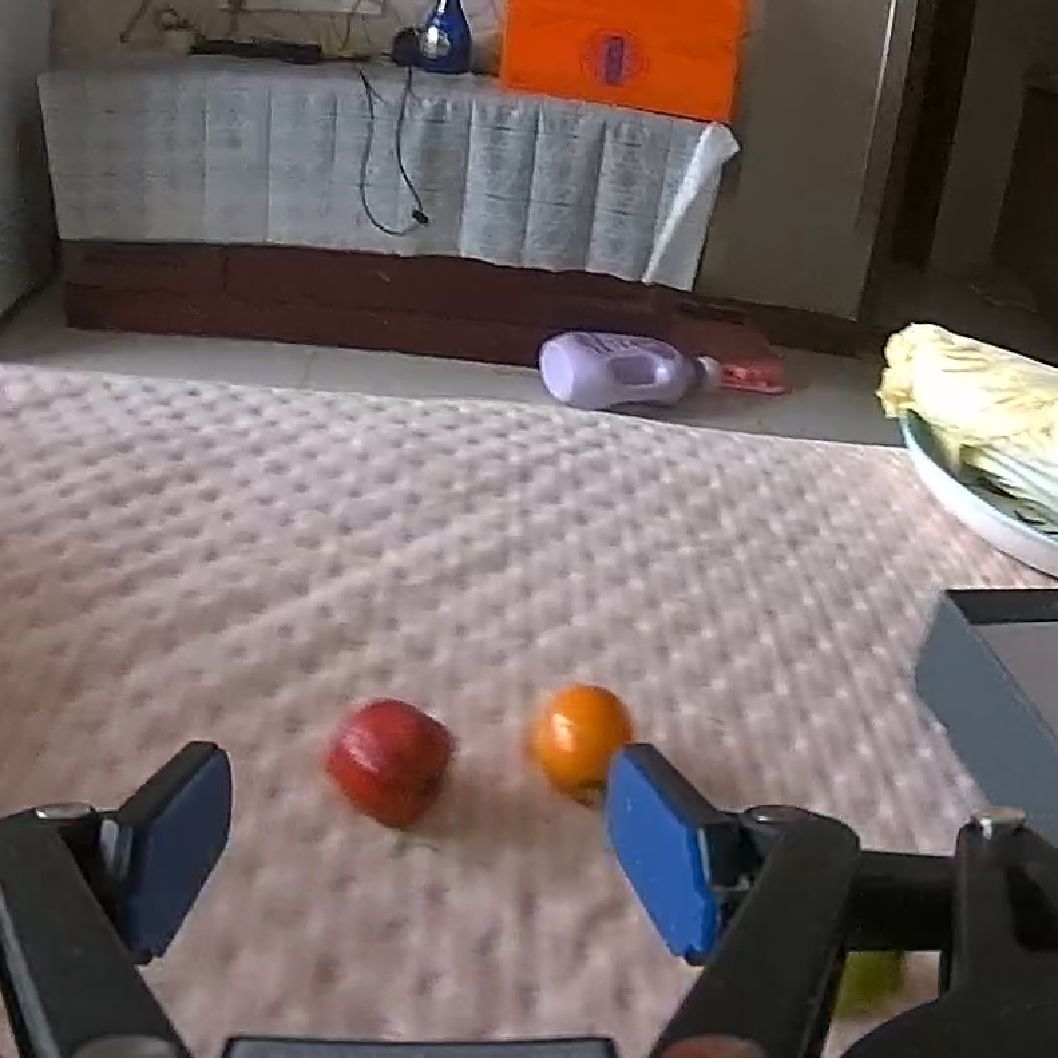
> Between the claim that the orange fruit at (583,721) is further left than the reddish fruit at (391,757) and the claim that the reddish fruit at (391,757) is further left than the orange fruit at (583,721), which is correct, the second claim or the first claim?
The second claim
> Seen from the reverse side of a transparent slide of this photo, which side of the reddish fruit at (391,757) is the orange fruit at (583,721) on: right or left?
Left
